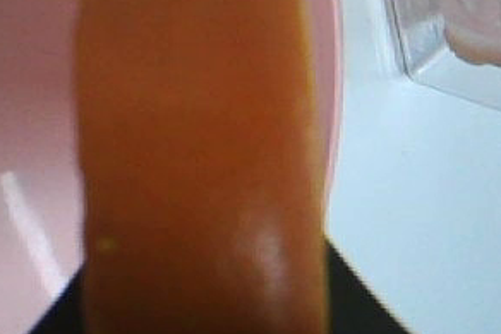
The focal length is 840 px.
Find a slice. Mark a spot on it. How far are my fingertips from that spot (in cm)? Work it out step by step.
Where the fingertips would meet: at (205, 282), depth: about 12.1 cm
Slice: at (196, 113), depth: about 6.4 cm
Forward = object depth - fingertip depth = 6.4 - 12.1 = -5.7 cm
Right of the fingertips: about -0.1 cm
Down from the fingertips: about -2.8 cm
Total distance = sqrt(forward^2 + right^2 + down^2) = sqrt((-5.7)^2 + (-0.1)^2 + (-2.8)^2) = 6.4 cm
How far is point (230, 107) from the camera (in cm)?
6.4
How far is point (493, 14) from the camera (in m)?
0.251
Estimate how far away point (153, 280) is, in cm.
6.5
